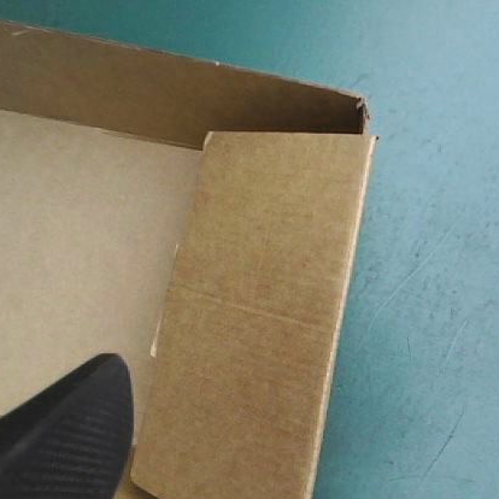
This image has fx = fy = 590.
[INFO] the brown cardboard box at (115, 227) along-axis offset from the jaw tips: 0.24 m
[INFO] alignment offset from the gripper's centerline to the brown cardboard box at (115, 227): left 0.13 m, down 0.05 m
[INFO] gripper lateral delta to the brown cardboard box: left 0.13 m
